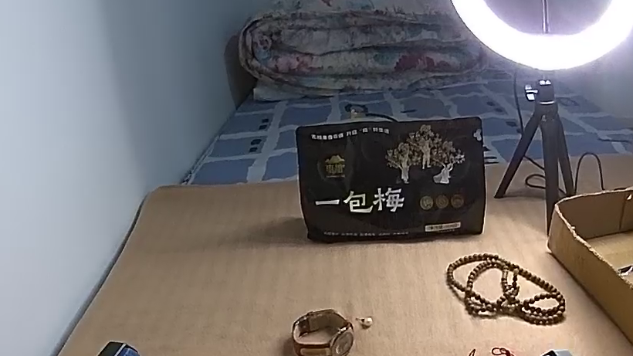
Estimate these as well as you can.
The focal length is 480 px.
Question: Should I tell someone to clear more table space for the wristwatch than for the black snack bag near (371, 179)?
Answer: no

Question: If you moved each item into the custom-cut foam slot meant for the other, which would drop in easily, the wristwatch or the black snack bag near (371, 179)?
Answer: the wristwatch

